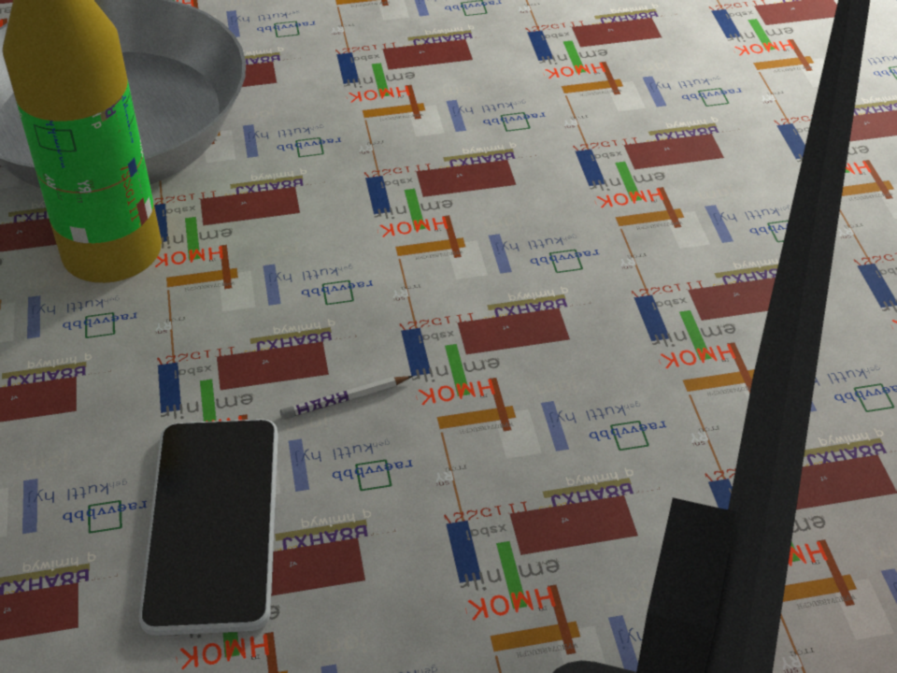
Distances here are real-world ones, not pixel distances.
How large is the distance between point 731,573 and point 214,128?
2.358ft

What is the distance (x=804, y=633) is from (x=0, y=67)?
80.1 cm

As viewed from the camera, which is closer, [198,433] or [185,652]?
[185,652]

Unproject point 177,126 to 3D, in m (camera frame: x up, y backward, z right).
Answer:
(0.174, -1.158, -0.226)

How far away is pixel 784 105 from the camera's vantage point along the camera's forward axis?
118.0cm

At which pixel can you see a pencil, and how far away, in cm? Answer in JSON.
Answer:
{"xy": [342, 396], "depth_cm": 94.8}

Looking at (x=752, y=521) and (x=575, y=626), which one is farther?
(x=575, y=626)

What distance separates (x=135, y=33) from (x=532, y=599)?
0.660 metres

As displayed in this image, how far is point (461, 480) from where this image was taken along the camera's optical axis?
906 mm

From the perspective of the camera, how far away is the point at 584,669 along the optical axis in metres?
0.799

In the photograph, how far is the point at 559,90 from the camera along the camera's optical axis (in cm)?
119.6

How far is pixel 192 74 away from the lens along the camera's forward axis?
1209 mm

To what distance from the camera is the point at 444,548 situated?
869 millimetres

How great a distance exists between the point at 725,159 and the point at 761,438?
0.697m

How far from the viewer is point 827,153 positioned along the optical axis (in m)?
0.448

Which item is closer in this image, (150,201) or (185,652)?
(185,652)

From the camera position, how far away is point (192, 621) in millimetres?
825

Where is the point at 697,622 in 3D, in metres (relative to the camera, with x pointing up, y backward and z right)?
(-0.104, -0.508, 0.091)
